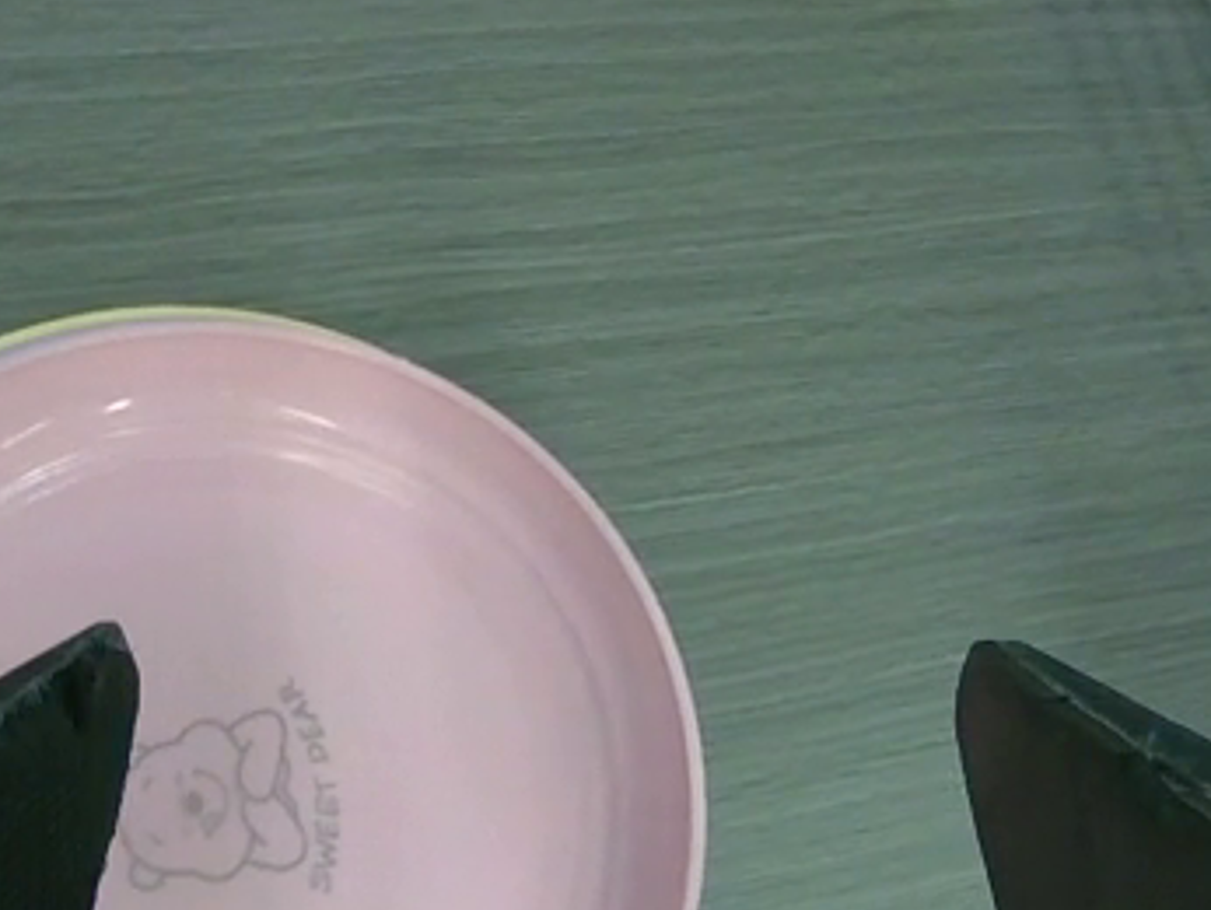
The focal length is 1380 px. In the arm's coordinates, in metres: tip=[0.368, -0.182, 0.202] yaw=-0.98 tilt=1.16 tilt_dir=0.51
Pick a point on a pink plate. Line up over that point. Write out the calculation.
Pink plate: at (397, 908)
Where the gripper would land: (441, 772)
Error right in the image ≈ -0.008 m
Error up in the image ≈ -0.028 m
Image right, in the arm's axes = (cos(yaw), sin(yaw)) = (cos(-0.98), sin(-0.98)) = (0.557, -0.830)
Image up, in the arm's axes = (-sin(yaw), cos(yaw)) = (0.830, 0.557)
Move = error right * image right + error up * image up = -0.008 * (0.557, -0.830) + (-0.028) * (0.830, 0.557) = (-0.028, -0.009) m
Goal = tip + move = (0.368, -0.182) + (-0.028, -0.009) = (0.340, -0.191) m
Length of the move = sqrt((-0.028)^2 + (-0.009)^2) = 0.029 m
Lined up to begin with (within 0.02 m)? 0.029 >= 0.02, so no
